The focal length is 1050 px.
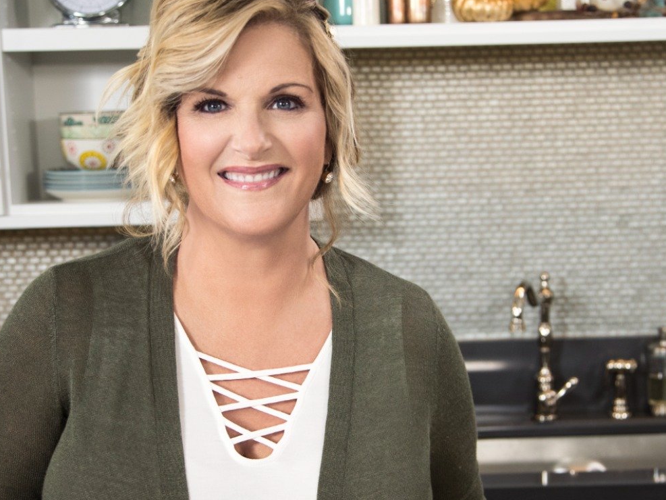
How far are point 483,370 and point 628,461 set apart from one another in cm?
40

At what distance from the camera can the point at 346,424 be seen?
1247 mm

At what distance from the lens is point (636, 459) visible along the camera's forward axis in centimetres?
245

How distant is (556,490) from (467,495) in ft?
2.02

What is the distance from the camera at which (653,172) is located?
2.50 metres

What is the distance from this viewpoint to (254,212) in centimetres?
121

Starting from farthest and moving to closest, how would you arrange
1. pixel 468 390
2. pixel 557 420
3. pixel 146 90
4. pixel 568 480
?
pixel 557 420 > pixel 568 480 > pixel 468 390 > pixel 146 90

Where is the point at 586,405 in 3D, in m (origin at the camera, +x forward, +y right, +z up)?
(2.56, 0.62, -0.38)

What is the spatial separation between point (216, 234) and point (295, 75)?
212 mm

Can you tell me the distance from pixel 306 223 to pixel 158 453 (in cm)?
33

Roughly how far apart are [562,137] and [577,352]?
53 cm

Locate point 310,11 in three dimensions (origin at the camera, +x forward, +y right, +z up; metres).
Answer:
(1.25, -0.03, 0.28)

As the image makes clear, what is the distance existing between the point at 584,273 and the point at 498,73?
0.53 metres

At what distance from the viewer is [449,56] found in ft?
8.09

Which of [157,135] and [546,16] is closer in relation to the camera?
[157,135]

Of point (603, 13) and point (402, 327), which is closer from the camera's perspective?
point (402, 327)

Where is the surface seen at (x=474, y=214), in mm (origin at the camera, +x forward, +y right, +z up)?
(2530, 341, 86)

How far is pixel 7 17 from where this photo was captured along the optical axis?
2283 mm

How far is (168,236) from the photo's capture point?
1.32 metres

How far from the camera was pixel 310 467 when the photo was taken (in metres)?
1.23

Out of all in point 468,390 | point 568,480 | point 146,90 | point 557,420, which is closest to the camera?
point 146,90

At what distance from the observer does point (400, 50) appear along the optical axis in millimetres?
2464

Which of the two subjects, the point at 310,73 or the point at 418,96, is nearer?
the point at 310,73
